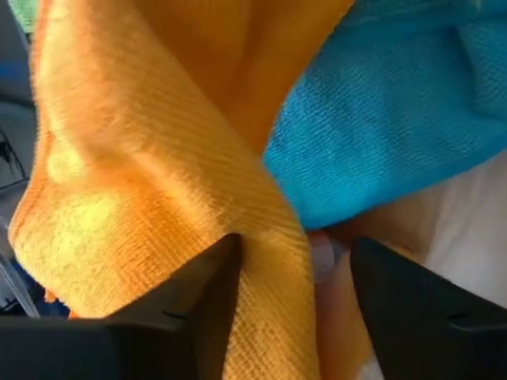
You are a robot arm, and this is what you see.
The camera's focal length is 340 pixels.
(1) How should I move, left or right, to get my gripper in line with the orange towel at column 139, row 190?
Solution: left
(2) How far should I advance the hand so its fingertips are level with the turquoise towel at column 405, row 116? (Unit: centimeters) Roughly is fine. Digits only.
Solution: 3
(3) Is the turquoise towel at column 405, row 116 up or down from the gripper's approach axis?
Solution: up
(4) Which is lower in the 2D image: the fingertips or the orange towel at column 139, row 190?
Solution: the fingertips
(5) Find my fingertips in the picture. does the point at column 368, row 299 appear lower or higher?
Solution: lower
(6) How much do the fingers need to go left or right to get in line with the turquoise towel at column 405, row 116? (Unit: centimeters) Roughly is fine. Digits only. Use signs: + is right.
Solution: 4
